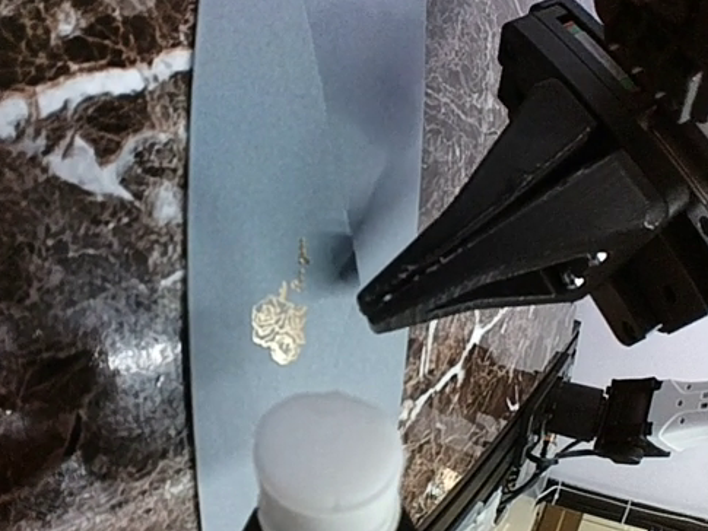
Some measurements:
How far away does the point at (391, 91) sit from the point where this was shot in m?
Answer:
0.168 meters.
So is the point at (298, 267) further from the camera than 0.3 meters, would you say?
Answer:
Nope.
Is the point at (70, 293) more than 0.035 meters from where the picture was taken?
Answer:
Yep.
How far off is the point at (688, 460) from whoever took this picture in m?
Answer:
0.618 meters.
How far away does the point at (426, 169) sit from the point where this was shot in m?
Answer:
0.200 meters.
